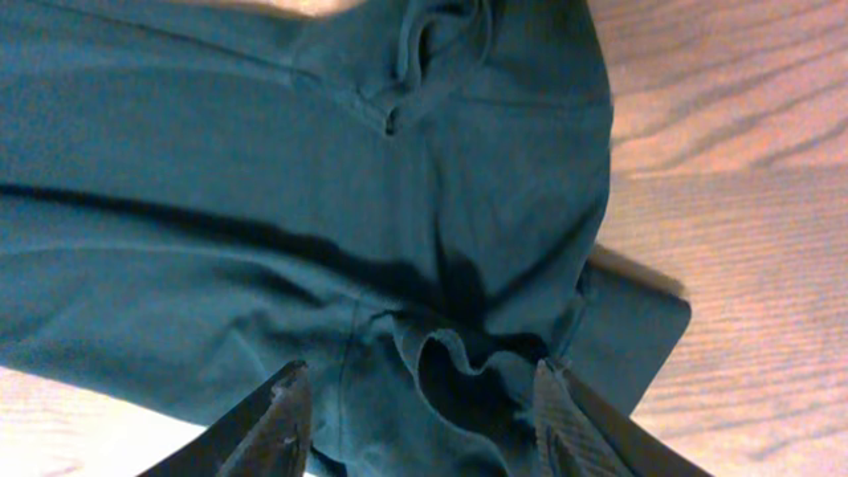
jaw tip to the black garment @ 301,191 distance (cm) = 20
